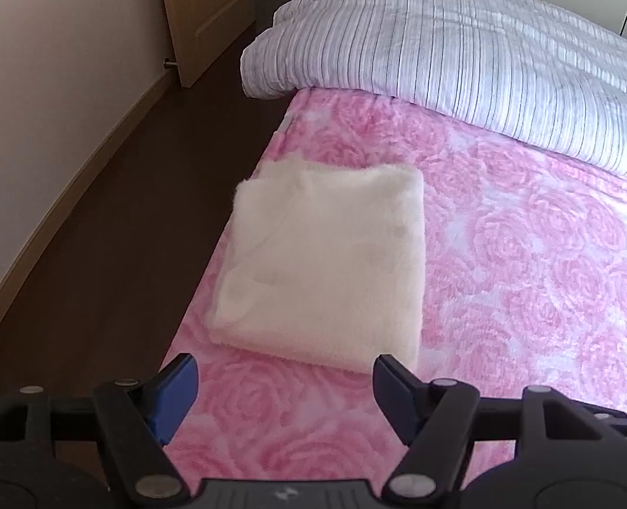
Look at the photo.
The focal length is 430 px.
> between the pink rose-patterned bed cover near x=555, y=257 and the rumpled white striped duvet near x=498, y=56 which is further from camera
The rumpled white striped duvet sits farther back.
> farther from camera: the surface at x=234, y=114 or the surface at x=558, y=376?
It would be the surface at x=234, y=114.
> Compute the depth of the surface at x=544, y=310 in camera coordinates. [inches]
That's 20.5 in.
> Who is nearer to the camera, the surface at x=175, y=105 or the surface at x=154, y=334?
The surface at x=154, y=334 is closer to the camera.
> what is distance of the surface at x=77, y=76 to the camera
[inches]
48.0 in.
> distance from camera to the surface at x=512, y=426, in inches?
3.5 in.
